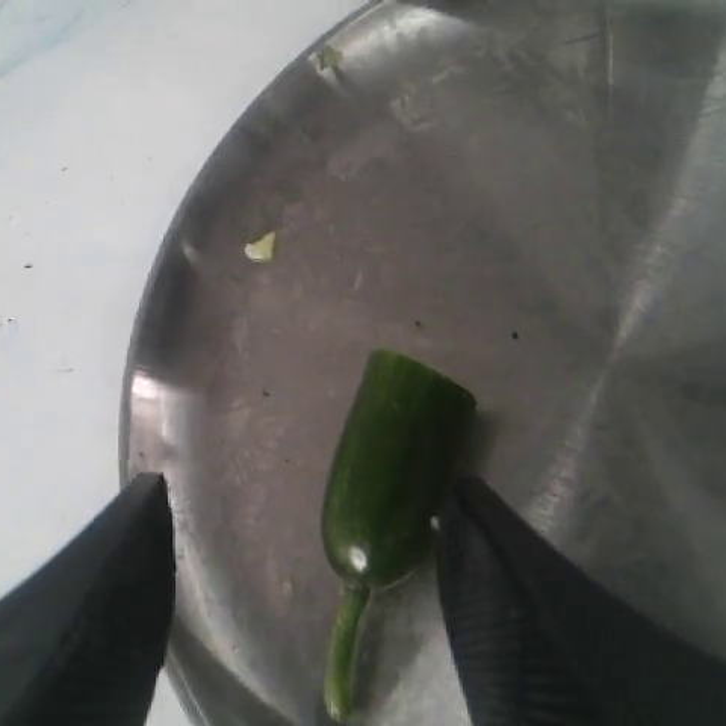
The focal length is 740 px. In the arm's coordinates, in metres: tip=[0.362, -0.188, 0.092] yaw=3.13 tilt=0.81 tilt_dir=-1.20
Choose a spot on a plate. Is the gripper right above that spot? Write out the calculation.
Plate: at (519, 195)
Spot straight below the gripper: (392, 556)
Offset right in the image ≈ 0.035 m
Offset up in the image ≈ 0.096 m
Image right, in the arm's axes = (cos(yaw), sin(yaw)) = (cos(3.13), sin(3.13)) = (-1.000, 0.012)
Image up, in the arm's axes = (-sin(yaw), cos(yaw)) = (-0.012, -1.000)
Move = offset right · image right + offset up · image up = 0.035 · (-1.000, 0.012) + 0.096 · (-0.012, -1.000) = (-0.036, -0.096) m
Goal = tip + move = (0.362, -0.188) + (-0.036, -0.096) = (0.326, -0.284) m
Length of the move = √((-0.036)² + (-0.096)²) = 0.103 m
Lined up (within 0.02 m)? 0.103 ≥ 0.02, so no
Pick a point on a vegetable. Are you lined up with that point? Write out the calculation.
Vegetable: at (409, 416)
Spot straight below the gripper: (392, 556)
Offset right in the image ≈ 0.007 m
Offset up in the image ≈ 0.030 m
Image right, in the arm's axes = (cos(yaw), sin(yaw)) = (cos(3.13), sin(3.13)) = (-1.000, 0.012)
Image up, in the arm's axes = (-sin(yaw), cos(yaw)) = (-0.012, -1.000)
Move = offset right · image right + offset up · image up = 0.007 · (-1.000, 0.012) + 0.030 · (-0.012, -1.000) = (-0.007, -0.030) m
Goal = tip + move = (0.362, -0.188) + (-0.007, -0.030) = (0.355, -0.218) m
Length of the move = √((-0.007)² + (-0.030)²) = 0.031 m
Lined up (within 0.02 m)? 0.031 ≥ 0.02, so no
